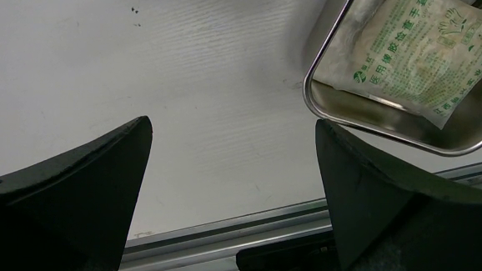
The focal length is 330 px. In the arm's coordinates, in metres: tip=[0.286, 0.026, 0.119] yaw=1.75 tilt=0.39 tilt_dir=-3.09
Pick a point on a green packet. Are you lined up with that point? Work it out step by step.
Green packet: pixel (427, 46)
Spot straight below the gripper: (233, 41)
Offset right in the picture ≈ 0.130 m
Offset up in the picture ≈ 0.007 m
Picture right, in the arm's axes = (cos(yaw), sin(yaw)) = (cos(1.75), sin(1.75)) = (-0.178, 0.984)
Picture up, in the arm's axes = (-sin(yaw), cos(yaw)) = (-0.984, -0.178)
Move = offset right * picture right + offset up * picture up = 0.130 * (-0.178, 0.984) + 0.007 * (-0.984, -0.178) = (-0.030, 0.127) m
Goal = tip + move = (0.286, 0.026) + (-0.030, 0.127) = (0.256, 0.153) m
Length of the move = sqrt((-0.030)^2 + 0.127^2) = 0.130 m
Lined up (within 0.02 m)? 0.130 >= 0.02, so no
